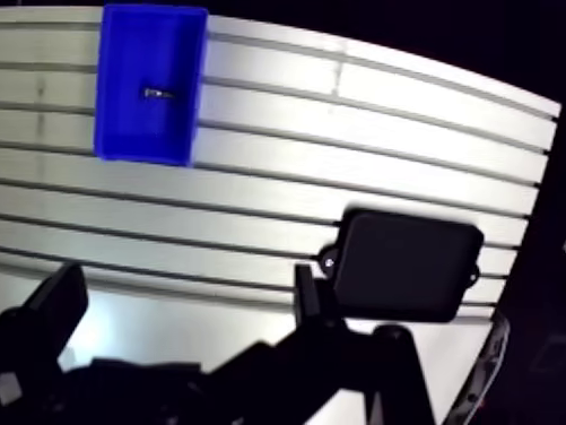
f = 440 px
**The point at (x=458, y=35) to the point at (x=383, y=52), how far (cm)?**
Approximately 92.6 cm

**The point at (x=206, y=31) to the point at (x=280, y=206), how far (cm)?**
Approximately 23.0 cm

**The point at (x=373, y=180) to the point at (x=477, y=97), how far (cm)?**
Approximately 17.5 cm

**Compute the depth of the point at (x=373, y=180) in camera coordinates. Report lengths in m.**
Approximately 0.523 m

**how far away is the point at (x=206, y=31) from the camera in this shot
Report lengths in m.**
Approximately 0.377 m

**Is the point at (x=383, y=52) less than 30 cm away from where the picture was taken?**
No

